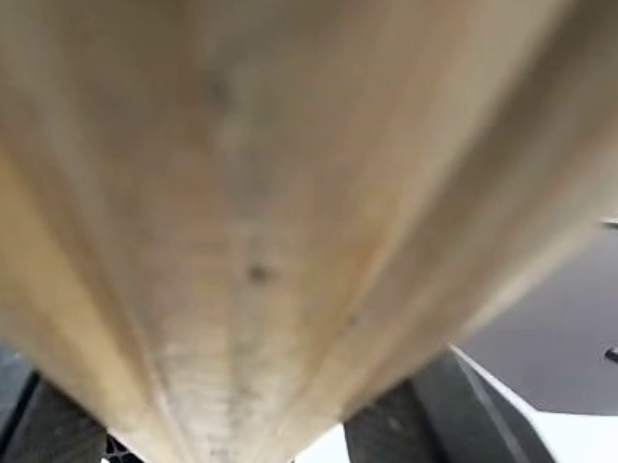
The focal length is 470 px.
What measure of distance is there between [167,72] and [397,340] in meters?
0.036

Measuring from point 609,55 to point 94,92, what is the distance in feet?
0.145

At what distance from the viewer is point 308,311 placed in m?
0.048

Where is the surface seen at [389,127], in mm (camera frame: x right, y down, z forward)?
(7, -9, 42)

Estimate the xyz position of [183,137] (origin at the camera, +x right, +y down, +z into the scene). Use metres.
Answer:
(-0.011, -0.008, 0.039)

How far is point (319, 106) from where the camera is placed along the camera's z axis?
4.0cm

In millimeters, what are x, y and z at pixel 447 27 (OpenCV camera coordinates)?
(11, -16, 41)

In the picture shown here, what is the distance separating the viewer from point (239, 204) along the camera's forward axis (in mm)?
42

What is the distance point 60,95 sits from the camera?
3.9cm

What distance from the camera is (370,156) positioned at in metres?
0.042

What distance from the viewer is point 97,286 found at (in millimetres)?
45

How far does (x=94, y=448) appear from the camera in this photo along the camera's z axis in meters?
0.077

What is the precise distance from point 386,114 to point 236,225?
0.016m

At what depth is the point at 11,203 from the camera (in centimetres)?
4.2

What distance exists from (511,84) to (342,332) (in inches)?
1.08

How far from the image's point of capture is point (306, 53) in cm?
3.8
